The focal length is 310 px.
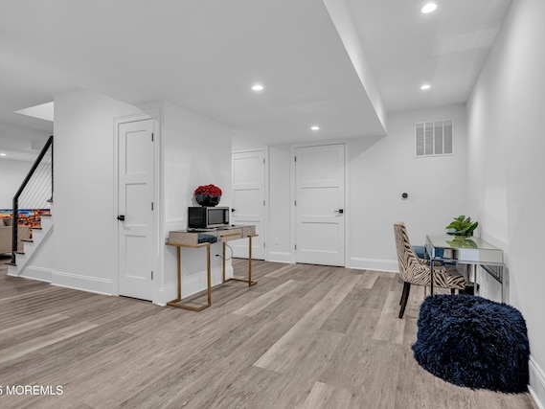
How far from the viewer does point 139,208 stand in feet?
12.0

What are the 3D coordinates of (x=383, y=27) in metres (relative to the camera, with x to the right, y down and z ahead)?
(0.97, -1.55, 2.72)

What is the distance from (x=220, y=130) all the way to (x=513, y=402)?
407 centimetres

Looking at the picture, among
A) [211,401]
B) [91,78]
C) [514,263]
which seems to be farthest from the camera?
[91,78]

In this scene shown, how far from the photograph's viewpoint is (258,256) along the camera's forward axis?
248 inches

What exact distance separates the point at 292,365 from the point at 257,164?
181 inches

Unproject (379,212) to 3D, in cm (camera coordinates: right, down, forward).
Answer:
(181, 13, 527)

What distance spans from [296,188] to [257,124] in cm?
177

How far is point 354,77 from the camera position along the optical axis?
2852 millimetres

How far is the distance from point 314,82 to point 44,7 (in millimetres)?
2104

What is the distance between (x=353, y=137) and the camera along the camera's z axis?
5.45 metres

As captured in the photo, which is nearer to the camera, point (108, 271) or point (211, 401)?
point (211, 401)

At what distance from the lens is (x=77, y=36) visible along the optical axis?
2.19 m

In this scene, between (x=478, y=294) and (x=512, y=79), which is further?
(x=478, y=294)

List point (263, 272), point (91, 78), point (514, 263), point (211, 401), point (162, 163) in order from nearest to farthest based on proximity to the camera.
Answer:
point (211, 401)
point (514, 263)
point (91, 78)
point (162, 163)
point (263, 272)

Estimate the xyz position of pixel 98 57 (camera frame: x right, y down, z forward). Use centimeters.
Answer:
(-139, -117, 251)

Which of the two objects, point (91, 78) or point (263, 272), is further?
point (263, 272)

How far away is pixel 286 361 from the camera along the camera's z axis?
2238 mm

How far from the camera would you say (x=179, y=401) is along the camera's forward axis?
5.81ft

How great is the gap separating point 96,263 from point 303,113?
3.26 metres

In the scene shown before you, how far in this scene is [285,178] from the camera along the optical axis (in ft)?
19.8

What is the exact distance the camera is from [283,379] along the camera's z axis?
2.00m

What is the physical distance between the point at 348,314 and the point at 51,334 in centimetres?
271
